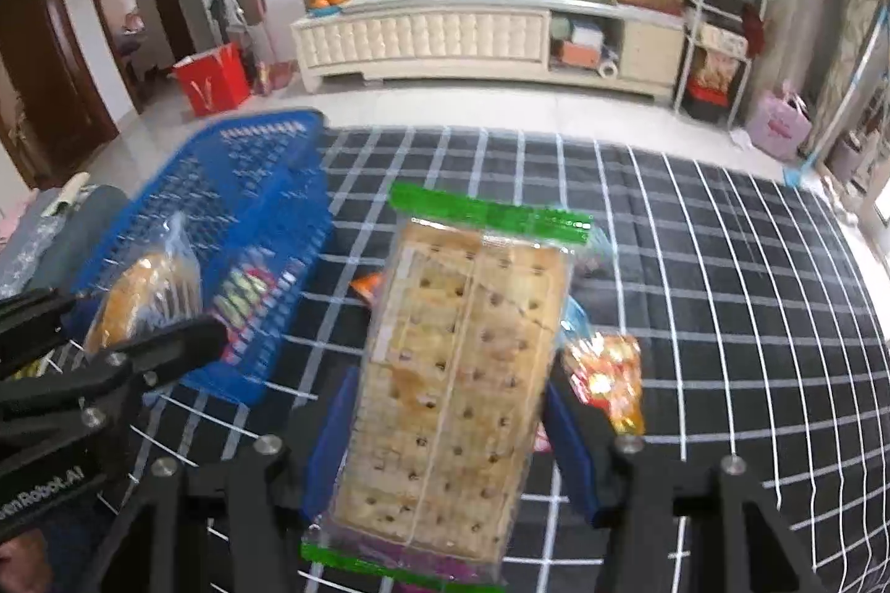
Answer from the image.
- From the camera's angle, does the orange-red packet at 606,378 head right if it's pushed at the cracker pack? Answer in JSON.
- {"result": "no"}
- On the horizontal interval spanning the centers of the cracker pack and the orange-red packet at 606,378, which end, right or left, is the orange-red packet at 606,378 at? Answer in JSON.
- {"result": "right"}
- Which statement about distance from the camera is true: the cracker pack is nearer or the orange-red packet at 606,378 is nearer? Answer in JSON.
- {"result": "the cracker pack is nearer"}
